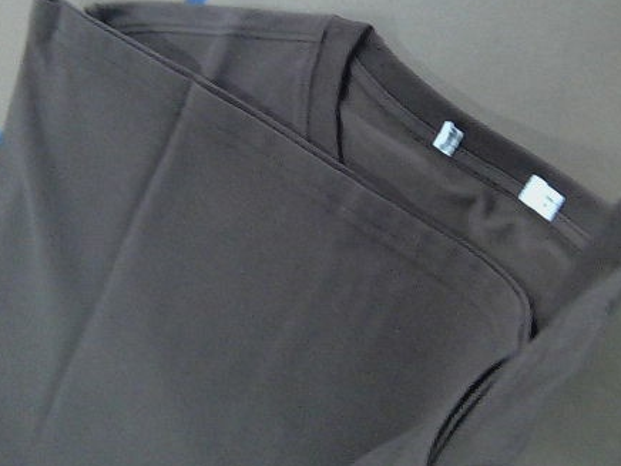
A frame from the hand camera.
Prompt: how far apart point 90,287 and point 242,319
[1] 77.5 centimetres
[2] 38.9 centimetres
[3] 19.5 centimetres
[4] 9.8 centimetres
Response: [4]

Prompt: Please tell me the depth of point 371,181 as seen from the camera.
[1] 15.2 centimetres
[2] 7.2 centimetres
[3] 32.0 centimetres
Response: [3]

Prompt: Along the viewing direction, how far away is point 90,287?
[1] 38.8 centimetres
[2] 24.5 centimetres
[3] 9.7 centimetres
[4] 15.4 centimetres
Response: [1]

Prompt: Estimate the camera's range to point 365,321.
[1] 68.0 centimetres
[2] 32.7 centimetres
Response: [2]

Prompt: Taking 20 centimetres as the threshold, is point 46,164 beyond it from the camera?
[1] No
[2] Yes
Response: [2]

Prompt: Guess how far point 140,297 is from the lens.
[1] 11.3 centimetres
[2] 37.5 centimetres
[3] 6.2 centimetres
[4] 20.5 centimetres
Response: [2]

